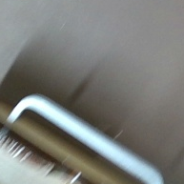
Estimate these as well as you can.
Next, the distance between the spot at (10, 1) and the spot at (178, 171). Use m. Roughly 0.326 m.
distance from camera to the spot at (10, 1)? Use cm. Looks like 50.2 cm.
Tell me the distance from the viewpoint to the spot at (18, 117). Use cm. The camera is 36.8 cm from the spot at (18, 117).
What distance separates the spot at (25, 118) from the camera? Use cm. About 37.3 cm.
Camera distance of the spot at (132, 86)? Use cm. 50.0 cm or so.
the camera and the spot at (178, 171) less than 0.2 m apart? No.
